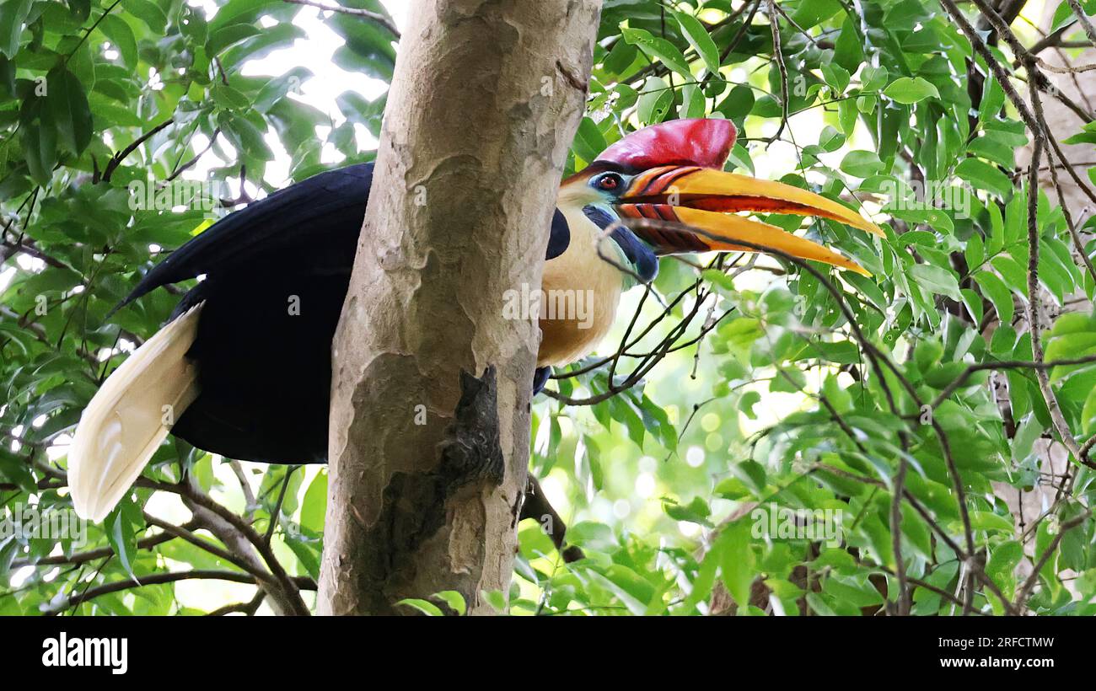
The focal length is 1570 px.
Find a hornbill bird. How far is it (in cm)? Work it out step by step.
Location: (309, 260)
Opposite edges: (90, 403), (851, 211)
Apparent size = √((851 − 90)² + (403 − 211)²) = 785 px
Real size ≈ 62.0 cm
Distance from the camera = focal length × real size / apparent size = 1570 × 62.0 / 785 = 124.0 cm
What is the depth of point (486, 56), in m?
1.032
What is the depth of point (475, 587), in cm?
104.2
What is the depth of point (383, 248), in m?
1.060
